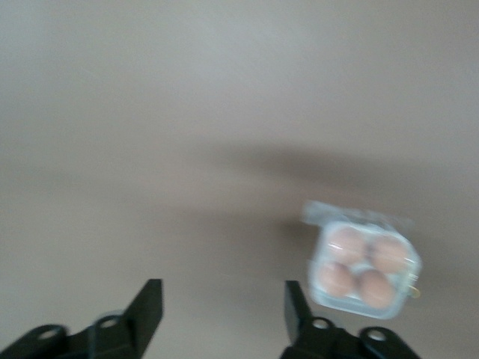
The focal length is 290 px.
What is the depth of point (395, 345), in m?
0.098
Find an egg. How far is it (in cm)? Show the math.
Location: (376, 291)
Edge pixels: (363, 272), (386, 307)
Apparent size = sqrt((386 - 363)**2 + (307 - 272)**2) = 42 px
Actual size ~ 4.8 cm
Depth = focal length * actual size / apparent size = 290 * 4.8 / 42 = 33.1 cm
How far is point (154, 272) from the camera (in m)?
0.415
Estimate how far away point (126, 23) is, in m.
0.325
